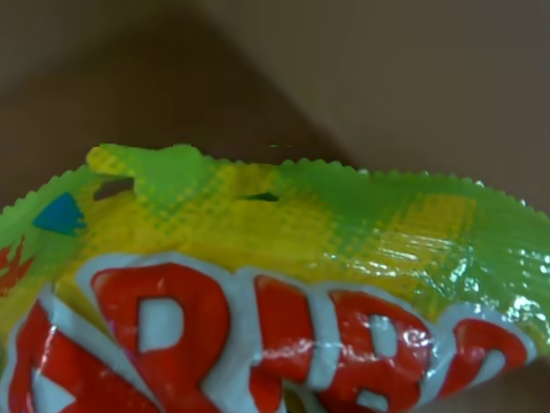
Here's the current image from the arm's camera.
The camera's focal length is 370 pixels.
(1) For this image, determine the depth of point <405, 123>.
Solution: 392mm
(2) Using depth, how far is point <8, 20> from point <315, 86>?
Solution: 320mm
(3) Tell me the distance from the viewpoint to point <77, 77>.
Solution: 344mm
